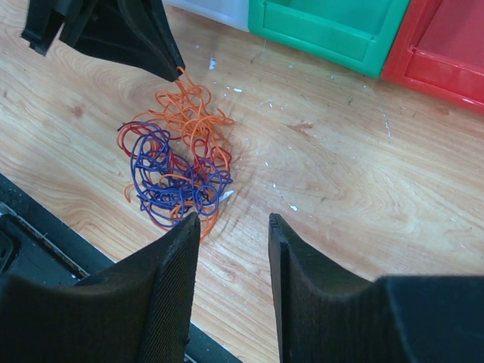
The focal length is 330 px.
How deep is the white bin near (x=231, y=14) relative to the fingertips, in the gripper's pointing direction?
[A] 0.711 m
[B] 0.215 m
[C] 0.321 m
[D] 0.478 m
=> B
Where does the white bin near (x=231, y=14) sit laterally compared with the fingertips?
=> Left 0.009 m
